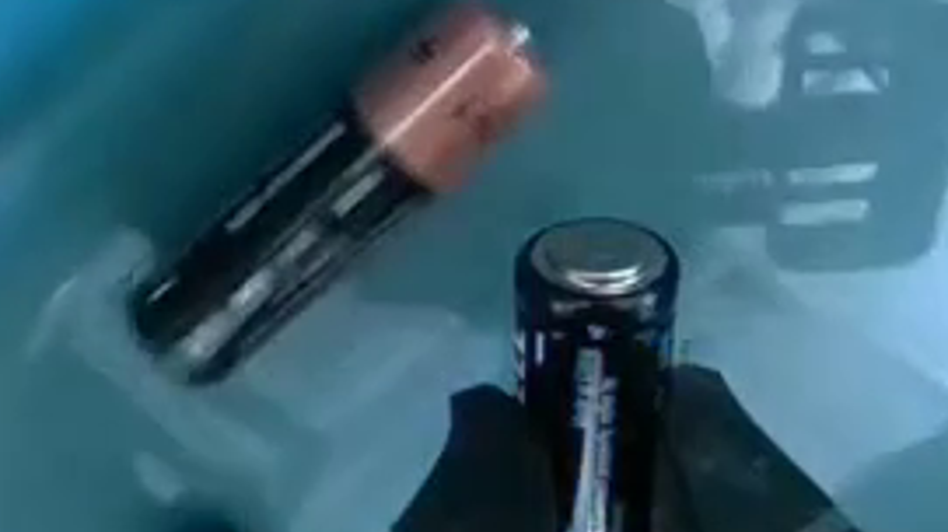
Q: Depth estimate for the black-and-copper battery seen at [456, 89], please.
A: roughly 4 inches
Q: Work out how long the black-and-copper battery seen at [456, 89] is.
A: roughly 2 inches
